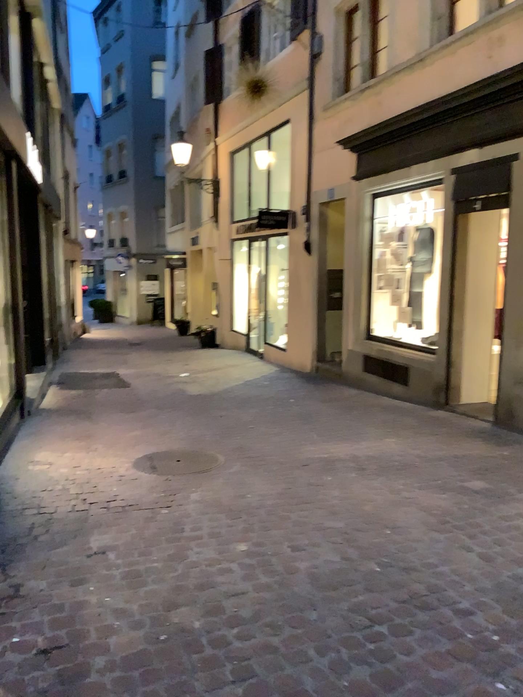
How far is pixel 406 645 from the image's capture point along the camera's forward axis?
2164mm

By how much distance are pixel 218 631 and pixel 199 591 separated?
1.03 feet

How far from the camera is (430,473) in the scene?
415 cm

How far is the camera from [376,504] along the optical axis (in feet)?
11.8

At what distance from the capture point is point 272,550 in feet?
9.66

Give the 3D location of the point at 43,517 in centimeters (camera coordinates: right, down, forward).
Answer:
(-124, 101, 331)

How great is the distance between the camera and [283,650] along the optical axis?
83.8 inches

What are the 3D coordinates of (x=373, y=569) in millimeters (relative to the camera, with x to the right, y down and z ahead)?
(533, 1080, 2738)

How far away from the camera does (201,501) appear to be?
365 centimetres

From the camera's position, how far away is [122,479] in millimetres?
4031

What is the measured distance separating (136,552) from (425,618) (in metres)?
1.40

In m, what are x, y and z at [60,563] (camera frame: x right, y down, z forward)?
(-0.96, 1.06, 2.76)

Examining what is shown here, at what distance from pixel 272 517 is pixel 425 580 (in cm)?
101

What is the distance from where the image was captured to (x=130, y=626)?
2.27 m

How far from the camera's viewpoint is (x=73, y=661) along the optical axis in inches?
81.1
